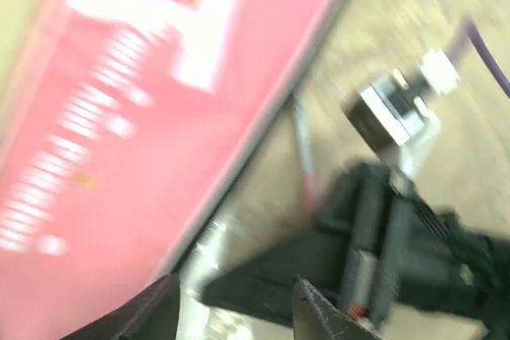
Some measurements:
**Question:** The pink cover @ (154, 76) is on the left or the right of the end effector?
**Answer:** Left

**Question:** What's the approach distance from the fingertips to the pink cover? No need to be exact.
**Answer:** About 16 centimetres

